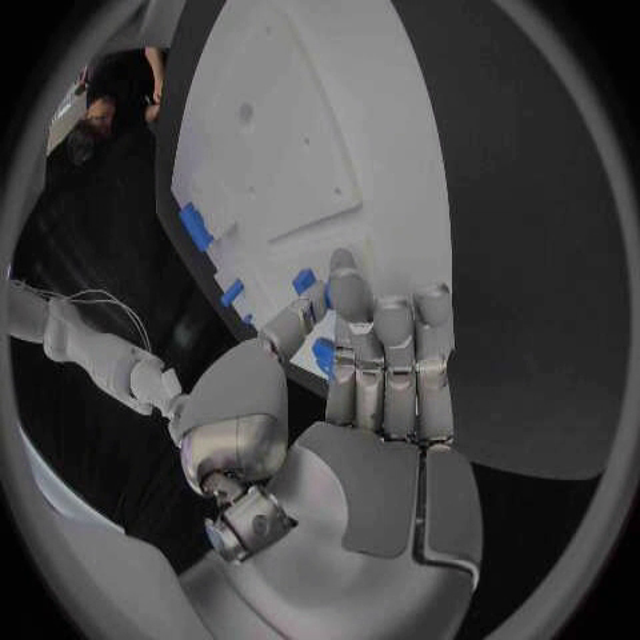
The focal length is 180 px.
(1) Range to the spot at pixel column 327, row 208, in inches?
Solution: 4.3 inches.
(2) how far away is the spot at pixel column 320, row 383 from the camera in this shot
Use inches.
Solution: 15.6 inches.
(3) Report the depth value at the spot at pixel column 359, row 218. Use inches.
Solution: 4.3 inches.
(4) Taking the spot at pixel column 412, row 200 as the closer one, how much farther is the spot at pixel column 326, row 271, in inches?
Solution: 2.3 inches.
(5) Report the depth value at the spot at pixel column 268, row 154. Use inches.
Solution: 4.0 inches.
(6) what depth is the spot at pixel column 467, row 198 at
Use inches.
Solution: 2.7 inches.
